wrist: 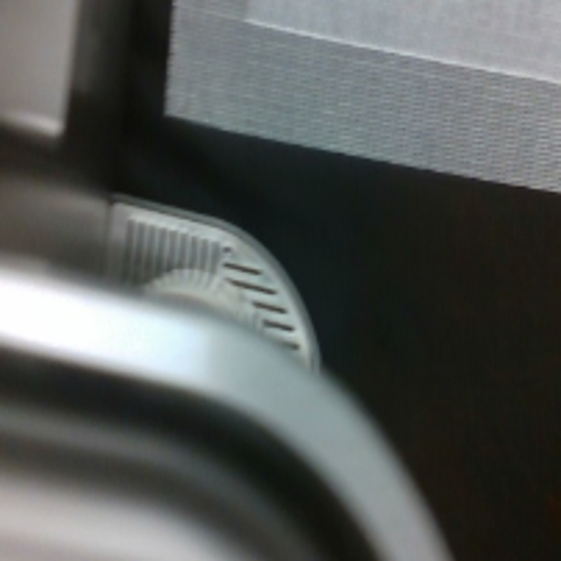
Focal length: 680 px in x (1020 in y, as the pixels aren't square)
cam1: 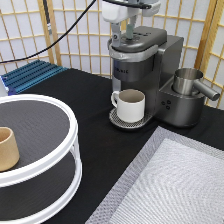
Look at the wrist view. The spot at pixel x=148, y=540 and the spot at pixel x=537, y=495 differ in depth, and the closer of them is the spot at pixel x=148, y=540.
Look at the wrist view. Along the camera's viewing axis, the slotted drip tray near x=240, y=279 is 14 inches out.
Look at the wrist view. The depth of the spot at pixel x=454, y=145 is 16 inches.
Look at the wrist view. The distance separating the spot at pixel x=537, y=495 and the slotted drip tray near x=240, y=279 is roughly 8 inches.
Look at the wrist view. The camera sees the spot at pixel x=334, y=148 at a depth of 16 inches.
